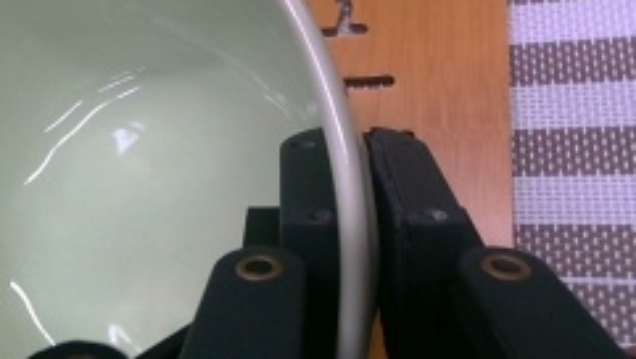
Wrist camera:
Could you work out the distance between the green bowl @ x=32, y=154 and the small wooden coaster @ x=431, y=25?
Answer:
4.6 inches
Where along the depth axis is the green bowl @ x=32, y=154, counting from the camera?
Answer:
6.4 inches
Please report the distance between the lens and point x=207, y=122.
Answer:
5.9 inches
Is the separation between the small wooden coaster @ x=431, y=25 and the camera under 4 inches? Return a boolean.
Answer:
false
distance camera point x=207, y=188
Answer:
5.8 inches
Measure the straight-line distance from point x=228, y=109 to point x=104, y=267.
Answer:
2.1 inches
